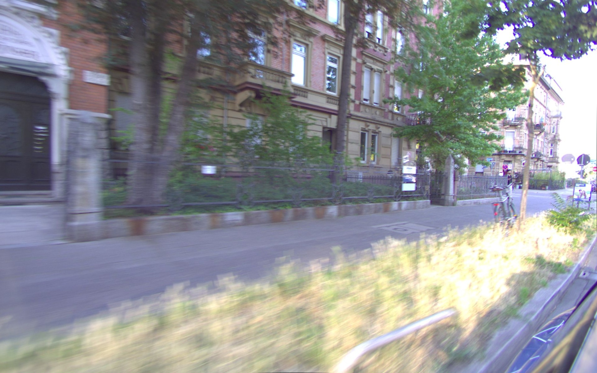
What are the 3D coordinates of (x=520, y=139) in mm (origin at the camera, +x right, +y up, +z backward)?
(29358, 5438, -40104)

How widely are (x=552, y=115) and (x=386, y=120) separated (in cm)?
5048

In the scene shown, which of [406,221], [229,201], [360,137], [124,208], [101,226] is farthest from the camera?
[360,137]

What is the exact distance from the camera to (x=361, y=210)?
9044mm

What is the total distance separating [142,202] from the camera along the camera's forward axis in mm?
5456

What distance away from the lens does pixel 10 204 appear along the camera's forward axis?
24.7ft

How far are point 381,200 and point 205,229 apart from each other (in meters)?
5.90

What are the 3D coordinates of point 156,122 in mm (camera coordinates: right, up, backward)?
(-2800, 1176, -6258)

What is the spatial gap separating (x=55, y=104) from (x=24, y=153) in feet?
4.97

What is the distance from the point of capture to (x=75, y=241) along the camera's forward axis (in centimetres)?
463

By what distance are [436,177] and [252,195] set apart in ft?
33.8

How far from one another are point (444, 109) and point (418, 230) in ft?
37.0

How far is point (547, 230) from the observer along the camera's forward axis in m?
6.52

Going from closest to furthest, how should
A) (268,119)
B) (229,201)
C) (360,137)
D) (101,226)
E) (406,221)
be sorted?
(101,226) < (229,201) < (406,221) < (268,119) < (360,137)

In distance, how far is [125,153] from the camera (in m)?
5.21

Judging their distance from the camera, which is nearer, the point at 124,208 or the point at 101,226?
the point at 101,226

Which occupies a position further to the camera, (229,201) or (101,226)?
(229,201)

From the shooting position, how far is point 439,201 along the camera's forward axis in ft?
43.8

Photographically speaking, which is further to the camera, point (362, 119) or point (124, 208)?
point (362, 119)

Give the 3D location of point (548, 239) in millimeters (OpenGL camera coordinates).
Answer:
(4722, -1014, -5727)

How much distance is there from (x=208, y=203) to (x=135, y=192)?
4.47ft

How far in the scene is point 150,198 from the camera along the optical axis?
5.63 m

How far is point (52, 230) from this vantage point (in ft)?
17.2
